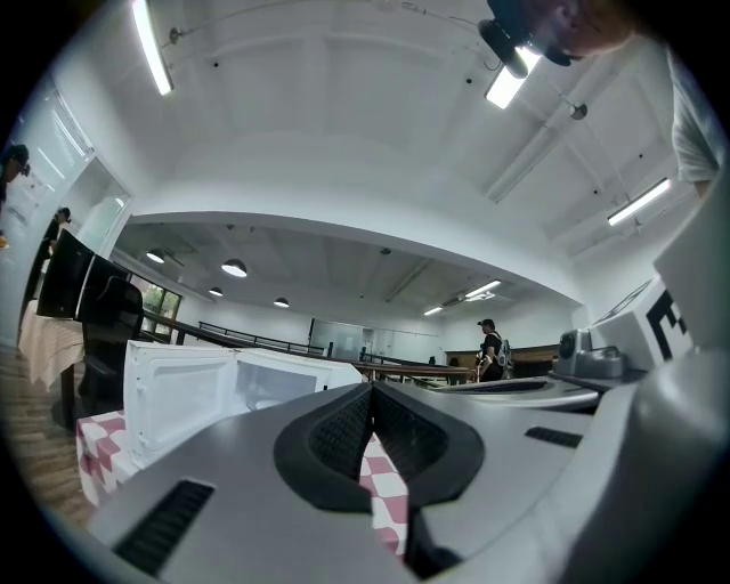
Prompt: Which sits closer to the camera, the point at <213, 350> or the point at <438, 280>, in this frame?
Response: point at <213, 350>

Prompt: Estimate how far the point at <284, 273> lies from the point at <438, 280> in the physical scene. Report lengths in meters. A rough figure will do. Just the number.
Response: 4.3

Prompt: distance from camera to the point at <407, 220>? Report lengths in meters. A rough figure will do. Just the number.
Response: 1.7

